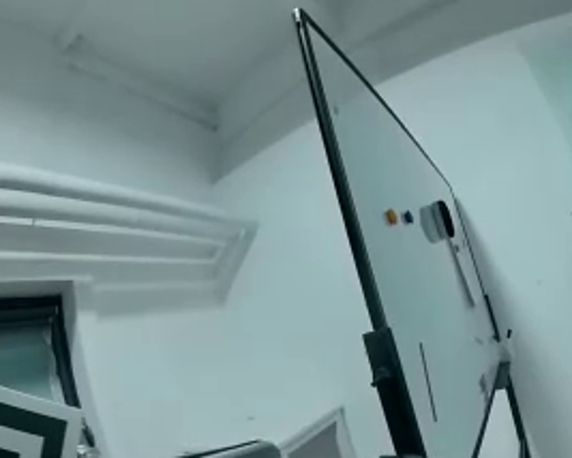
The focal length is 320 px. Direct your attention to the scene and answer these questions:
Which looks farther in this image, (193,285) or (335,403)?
(193,285)

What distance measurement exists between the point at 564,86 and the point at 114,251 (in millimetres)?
2612

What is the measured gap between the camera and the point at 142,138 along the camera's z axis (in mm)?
2402

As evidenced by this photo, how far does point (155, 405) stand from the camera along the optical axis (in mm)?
1759

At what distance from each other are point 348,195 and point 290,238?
5.689 ft

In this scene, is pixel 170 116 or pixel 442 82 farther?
pixel 170 116

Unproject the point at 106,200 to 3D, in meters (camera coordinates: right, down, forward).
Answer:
(-0.861, -0.157, 1.598)

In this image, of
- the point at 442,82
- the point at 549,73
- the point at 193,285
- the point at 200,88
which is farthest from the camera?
the point at 200,88

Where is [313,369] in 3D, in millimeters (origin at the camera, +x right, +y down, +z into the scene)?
(140, 869, 1918)

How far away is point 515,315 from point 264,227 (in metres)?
1.68

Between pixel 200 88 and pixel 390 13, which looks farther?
pixel 200 88

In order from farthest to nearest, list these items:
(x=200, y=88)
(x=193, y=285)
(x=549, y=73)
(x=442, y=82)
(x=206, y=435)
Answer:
(x=200, y=88) > (x=193, y=285) > (x=206, y=435) > (x=442, y=82) > (x=549, y=73)

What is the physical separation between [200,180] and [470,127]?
6.513 ft

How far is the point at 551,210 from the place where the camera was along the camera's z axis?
1.16m

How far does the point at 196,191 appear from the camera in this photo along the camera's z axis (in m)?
2.62

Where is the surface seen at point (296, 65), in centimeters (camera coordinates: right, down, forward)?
(2.9, -125.1, 249.5)

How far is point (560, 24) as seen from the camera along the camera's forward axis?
1242 millimetres

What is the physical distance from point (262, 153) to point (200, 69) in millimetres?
905

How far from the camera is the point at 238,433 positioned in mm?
1882

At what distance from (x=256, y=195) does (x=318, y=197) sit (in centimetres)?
54.9

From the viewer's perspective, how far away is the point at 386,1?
2103mm

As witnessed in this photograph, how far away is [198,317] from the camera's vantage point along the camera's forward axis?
7.468 ft

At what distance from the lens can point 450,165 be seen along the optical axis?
1.52 meters
